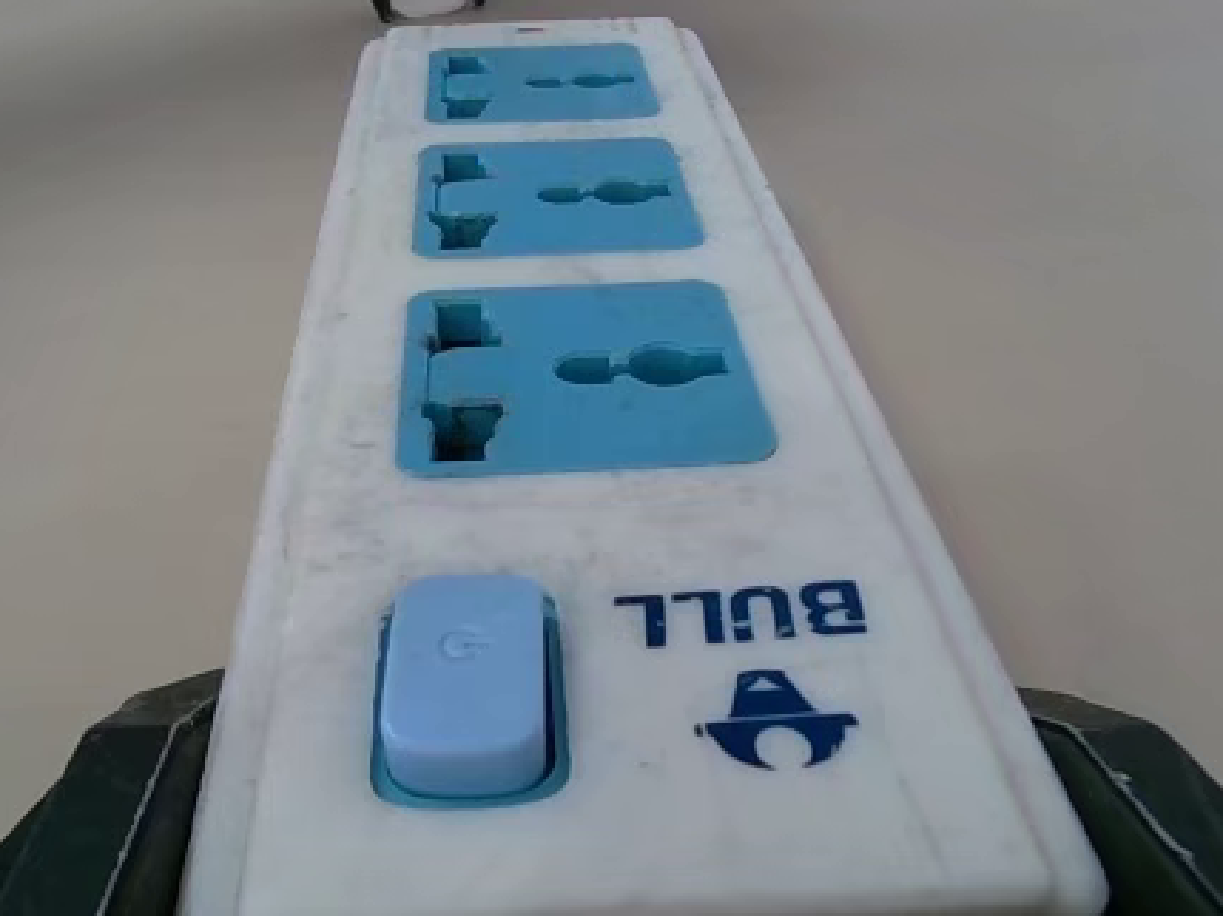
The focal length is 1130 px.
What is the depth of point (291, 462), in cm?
9.8
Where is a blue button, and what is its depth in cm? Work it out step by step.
Pixel: (462, 681)
Opposite edges: (379, 688), (558, 688)
Apparent span = 558 - 379 = 179 px
Real span ≈ 1.2 cm
Distance from the camera = focal length * real span / apparent span = 1130 * 1.2 / 179 = 7.6 cm
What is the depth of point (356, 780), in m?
0.070
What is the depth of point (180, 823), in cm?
7.0
